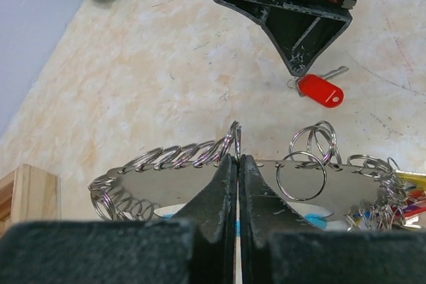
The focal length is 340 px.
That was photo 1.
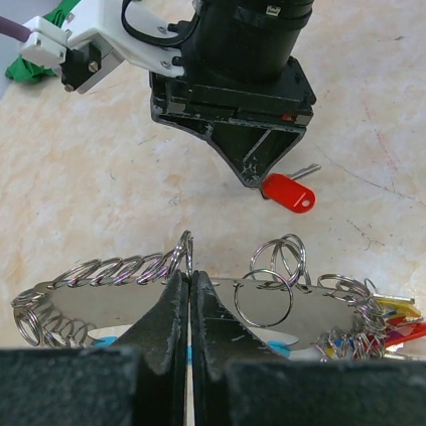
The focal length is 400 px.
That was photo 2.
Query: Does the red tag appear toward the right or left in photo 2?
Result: Right
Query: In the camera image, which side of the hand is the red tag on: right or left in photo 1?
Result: Right
